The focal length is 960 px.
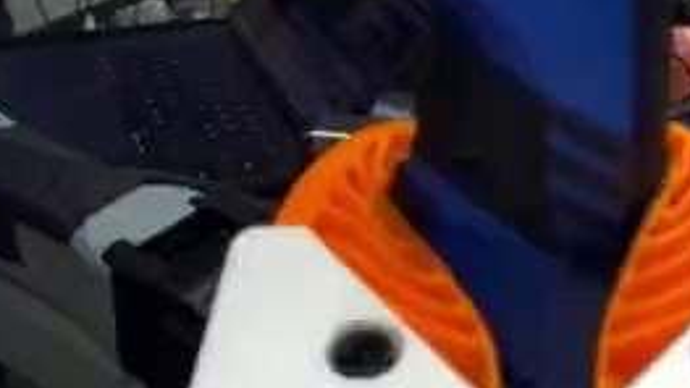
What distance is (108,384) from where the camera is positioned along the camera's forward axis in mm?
472

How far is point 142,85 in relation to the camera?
98.4cm

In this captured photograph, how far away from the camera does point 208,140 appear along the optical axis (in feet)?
2.959

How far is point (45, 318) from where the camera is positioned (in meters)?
0.487

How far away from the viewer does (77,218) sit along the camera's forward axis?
0.448m

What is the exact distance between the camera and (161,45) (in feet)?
3.478

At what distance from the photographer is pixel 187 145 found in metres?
0.892

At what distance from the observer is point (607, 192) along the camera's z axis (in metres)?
0.150
